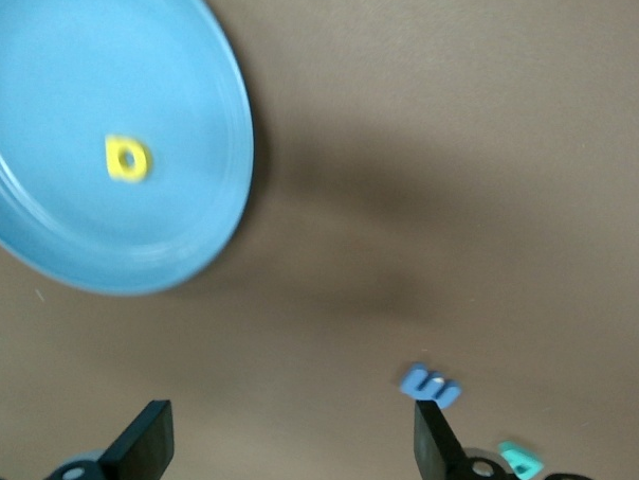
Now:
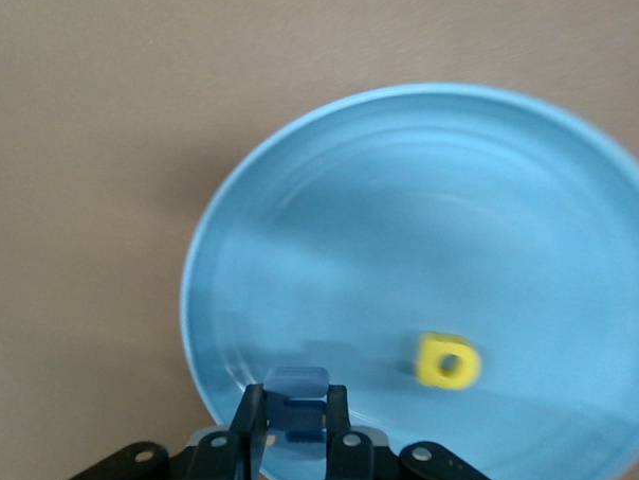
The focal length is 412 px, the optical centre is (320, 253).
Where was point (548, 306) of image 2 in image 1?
[190, 113]
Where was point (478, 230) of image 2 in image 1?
[132, 49]
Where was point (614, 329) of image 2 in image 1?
[227, 127]
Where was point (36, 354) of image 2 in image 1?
out of view
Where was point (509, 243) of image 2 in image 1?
[154, 60]
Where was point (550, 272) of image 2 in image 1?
[185, 84]
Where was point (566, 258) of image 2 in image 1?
[192, 71]
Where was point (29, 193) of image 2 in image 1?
out of view
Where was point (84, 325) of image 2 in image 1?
out of view
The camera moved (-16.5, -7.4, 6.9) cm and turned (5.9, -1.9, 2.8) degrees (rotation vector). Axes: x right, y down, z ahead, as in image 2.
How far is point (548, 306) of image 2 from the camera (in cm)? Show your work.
Match in image 1: (190, 113)
Lens distortion: small
With the camera's turn undone = (190, 113) rotated by (-5.9, 1.9, -2.8) degrees = (203, 166)
Shift in x = 203 − 548 = -345 px
Pixels from centre = 203 − 320 = -117 px
Depth = (focal length × move right − pixels from centre × move ahead) / shift = (412 × (-16.5) − (-117) × 6.9) / (-345) = (-6798 − (-807.3)) / (-345) = -5990.7 / (-345) = 17.4 cm
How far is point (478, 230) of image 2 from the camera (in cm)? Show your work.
Match in image 1: (132, 49)
Lens distortion: small
With the camera's turn undone = (132, 49) rotated by (-5.9, 1.9, -2.8) degrees = (148, 110)
Shift in x = 148 − 478 = -330 px
Pixels from centre = 148 − 320 = -172 px
Depth = (focal length × move right − pixels from centre × move ahead) / shift = (412 × (-16.5) − (-172) × 6.9) / (-330) = (-6798 − (-1186.8)) / (-330) = -5611.2 / (-330) = 17.0 cm
